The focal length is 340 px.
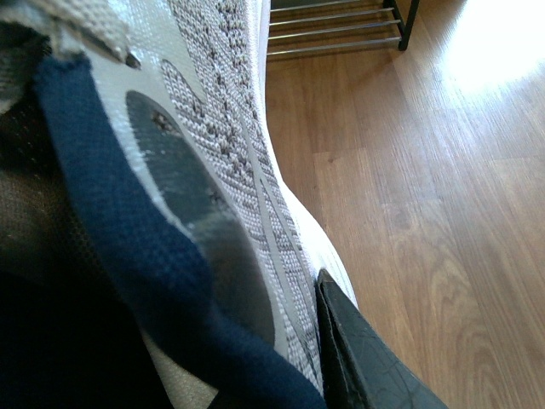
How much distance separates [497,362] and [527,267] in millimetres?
158

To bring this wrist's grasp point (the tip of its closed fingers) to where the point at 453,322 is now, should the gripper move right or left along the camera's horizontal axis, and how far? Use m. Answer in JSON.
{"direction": "right", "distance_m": 0.253}

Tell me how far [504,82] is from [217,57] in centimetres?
84.0

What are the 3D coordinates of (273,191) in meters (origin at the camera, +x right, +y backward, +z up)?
(0.000, -0.088, 0.005)

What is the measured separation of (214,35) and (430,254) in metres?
0.543

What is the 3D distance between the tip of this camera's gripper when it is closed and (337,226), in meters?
0.497

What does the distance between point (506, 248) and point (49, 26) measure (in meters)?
0.637

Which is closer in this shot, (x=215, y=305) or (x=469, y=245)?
(x=215, y=305)

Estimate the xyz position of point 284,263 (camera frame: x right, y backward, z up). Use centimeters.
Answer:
(0.3, -7.8, -1.3)

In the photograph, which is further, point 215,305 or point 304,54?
point 304,54

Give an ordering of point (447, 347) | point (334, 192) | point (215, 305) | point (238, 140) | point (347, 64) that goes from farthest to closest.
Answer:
1. point (347, 64)
2. point (334, 192)
3. point (447, 347)
4. point (238, 140)
5. point (215, 305)

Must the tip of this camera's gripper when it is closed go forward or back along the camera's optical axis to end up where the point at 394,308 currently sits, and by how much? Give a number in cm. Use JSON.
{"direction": "forward", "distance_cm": 40.6}

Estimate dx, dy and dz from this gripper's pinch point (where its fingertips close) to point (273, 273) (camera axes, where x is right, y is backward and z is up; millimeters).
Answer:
(-9, 29, 8)

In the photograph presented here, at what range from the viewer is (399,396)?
58 mm

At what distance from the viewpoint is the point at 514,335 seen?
47.1cm

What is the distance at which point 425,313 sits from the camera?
1.637ft

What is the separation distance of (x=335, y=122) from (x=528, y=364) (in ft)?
1.679

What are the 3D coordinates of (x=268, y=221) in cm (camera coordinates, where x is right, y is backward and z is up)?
(-0.1, -7.9, -0.3)

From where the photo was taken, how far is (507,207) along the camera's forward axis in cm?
56.8

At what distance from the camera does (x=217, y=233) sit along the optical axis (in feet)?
0.182

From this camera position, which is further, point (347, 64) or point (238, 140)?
point (347, 64)

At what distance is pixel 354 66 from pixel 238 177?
31.74 inches

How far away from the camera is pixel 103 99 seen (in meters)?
0.048

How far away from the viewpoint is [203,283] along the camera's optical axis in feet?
0.167

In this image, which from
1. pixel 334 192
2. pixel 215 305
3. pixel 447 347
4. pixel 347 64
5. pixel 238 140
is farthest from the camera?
pixel 347 64

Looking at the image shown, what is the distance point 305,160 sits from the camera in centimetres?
66.9

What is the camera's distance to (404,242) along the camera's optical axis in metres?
0.557
